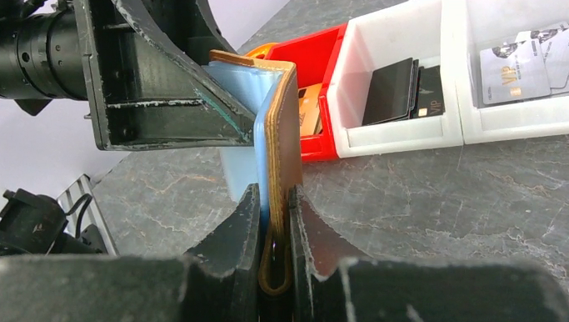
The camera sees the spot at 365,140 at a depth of 35.9 cm.
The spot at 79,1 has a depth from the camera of 17.7 cm.
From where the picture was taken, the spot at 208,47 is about 24.0 cm away.
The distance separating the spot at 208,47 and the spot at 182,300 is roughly 22.4 cm.
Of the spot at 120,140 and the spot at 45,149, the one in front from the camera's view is the spot at 120,140.
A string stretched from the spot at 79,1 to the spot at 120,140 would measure 7.3 cm.
